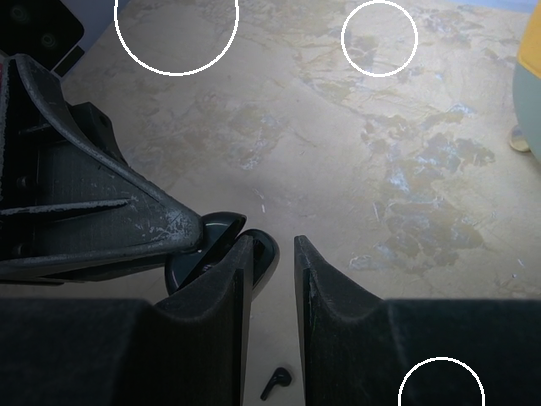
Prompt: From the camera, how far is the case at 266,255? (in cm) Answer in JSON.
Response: {"result_cm": 14.7}

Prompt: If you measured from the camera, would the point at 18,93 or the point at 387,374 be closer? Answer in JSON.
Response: {"result": "point at 387,374"}

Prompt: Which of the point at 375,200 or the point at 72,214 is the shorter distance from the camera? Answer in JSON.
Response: {"result": "point at 72,214"}

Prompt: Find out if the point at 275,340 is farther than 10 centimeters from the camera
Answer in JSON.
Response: {"result": true}

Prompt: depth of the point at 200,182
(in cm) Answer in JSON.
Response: {"result_cm": 38.5}

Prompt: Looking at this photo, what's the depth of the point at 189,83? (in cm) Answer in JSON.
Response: {"result_cm": 44.9}

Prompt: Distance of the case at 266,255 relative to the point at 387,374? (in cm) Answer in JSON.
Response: {"result_cm": 11.2}

